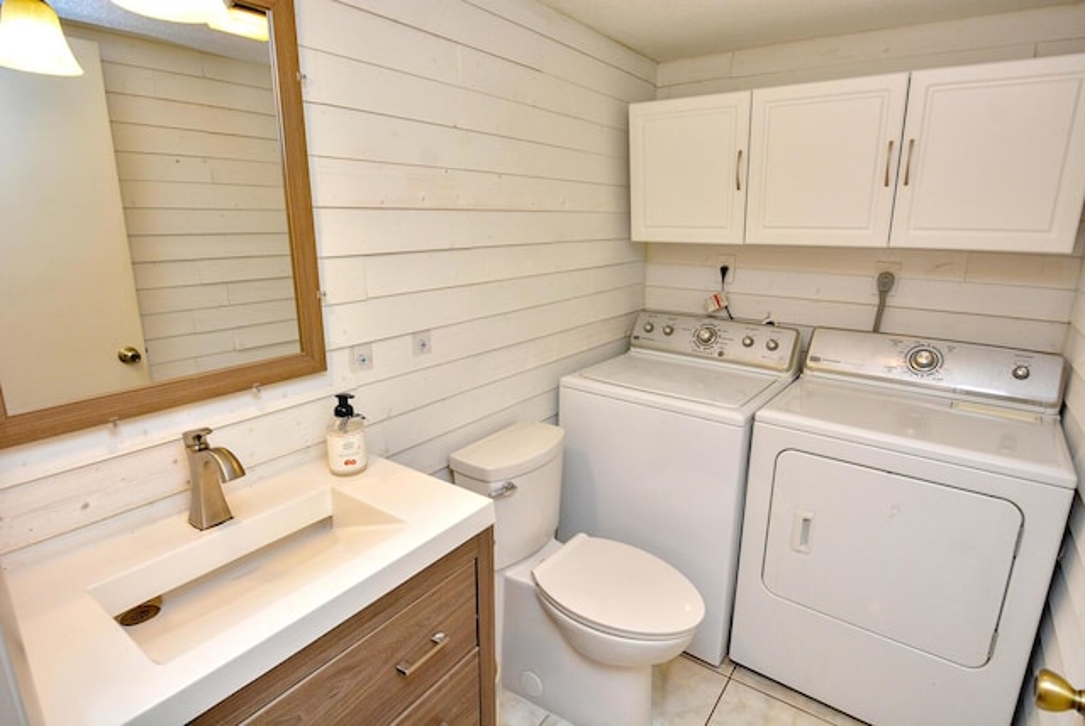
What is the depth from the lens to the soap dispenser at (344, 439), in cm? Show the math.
Opposite edges: (343, 392), (348, 475)
True span parallel to the image plane ≈ 19.9 cm
Apparent span = √((348 - 343)² + (475 - 392)²) = 83 px
Focal length ≈ 580 px
Distance from the camera = focal length × true span / apparent span = 580 × 19.9 / 83 = 139.1 cm
